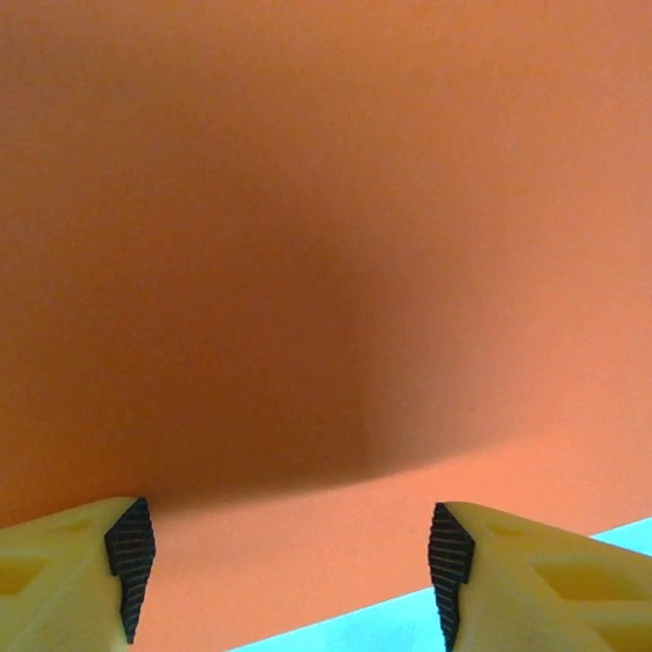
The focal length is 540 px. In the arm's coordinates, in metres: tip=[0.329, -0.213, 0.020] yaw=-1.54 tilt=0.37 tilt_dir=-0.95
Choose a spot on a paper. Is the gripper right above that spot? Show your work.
Paper: at (295, 272)
Spot straight below the gripper: (278, 503)
Error right in the picture ≈ 0.002 m
Error up in the picture ≈ 0.044 m
Picture right, in the arm's axes = (cos(yaw), sin(yaw)) = (cos(-1.54), sin(-1.54)) = (0.031, -1.000)
Picture up, in the arm's axes = (-sin(yaw), cos(yaw)) = (1.000, 0.031)
Move = error right × picture right + error up × picture up = 0.002 × (0.031, -1.000) + 0.044 × (1.000, 0.031) = (0.044, -0.001) m
Goal = tip + move = (0.329, -0.213) + (0.044, -0.001) = (0.373, -0.214) m
Length of the move = √(0.044² + (-0.001)²) = 0.044 m
Lined up (within 0.02 m)? 0.044 ≥ 0.02, so no
